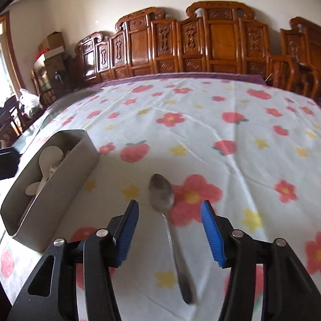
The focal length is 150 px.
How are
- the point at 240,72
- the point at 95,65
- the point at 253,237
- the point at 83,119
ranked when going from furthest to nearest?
1. the point at 95,65
2. the point at 240,72
3. the point at 83,119
4. the point at 253,237

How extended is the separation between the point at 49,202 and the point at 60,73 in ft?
6.286

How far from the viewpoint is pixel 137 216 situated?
109 millimetres

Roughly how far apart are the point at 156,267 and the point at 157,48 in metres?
1.368

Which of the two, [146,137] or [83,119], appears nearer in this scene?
[146,137]

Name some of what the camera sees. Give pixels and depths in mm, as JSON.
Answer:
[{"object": "flowered tablecloth", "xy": [220, 138], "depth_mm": 228}]

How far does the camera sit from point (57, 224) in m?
0.165

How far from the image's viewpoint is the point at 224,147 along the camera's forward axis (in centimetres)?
21.2

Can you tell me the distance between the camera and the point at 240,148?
0.672 ft

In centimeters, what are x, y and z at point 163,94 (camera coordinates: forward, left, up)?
(40.7, -0.8, 18.8)

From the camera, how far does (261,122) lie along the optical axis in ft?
0.798

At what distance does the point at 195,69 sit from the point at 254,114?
947mm

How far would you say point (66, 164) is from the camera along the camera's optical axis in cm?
18.1

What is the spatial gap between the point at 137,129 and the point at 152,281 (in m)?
0.253

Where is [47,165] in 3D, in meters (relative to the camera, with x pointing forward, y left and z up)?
(0.232, 0.216, -0.007)

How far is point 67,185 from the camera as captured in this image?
0.605 feet

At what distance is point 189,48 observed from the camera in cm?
91.7
